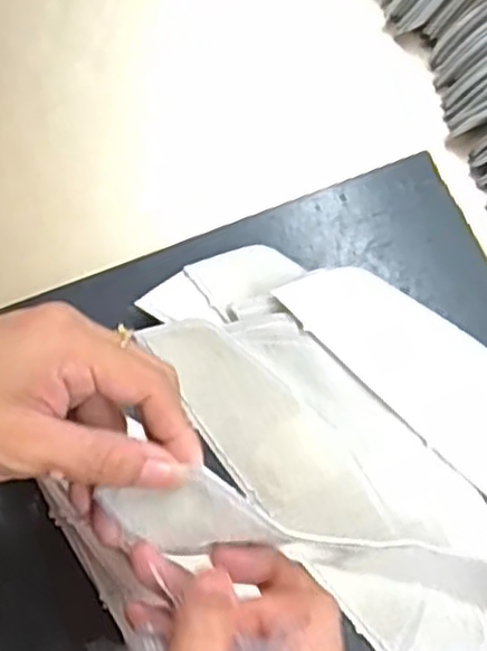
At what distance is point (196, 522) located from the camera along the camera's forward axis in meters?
0.289

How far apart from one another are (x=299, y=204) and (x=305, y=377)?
10.7 cm

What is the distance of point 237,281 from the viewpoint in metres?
0.395

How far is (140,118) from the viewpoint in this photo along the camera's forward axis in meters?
0.469

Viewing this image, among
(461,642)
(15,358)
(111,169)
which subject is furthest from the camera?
(111,169)

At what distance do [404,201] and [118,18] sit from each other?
214 millimetres

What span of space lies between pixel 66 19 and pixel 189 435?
1.042ft

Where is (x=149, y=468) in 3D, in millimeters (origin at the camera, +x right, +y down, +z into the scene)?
(-34, 50, 278)

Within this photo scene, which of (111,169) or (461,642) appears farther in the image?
(111,169)

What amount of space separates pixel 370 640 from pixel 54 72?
360 millimetres

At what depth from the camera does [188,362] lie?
15.34 inches

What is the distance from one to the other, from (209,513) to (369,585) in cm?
11.9

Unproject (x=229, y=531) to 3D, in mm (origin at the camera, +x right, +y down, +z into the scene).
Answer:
(-6, 74, 286)

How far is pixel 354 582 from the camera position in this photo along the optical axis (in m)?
0.368

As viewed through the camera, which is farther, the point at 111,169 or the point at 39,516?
the point at 111,169

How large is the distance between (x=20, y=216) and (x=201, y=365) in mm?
148

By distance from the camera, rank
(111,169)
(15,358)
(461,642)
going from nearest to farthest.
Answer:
(15,358) → (461,642) → (111,169)

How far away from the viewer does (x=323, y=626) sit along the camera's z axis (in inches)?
10.24

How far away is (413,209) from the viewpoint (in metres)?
0.436

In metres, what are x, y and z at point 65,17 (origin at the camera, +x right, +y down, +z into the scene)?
(-0.113, -0.194, 0.482)

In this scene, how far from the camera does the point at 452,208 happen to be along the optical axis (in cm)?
43.9

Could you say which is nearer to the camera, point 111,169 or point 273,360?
point 273,360

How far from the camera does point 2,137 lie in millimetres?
456
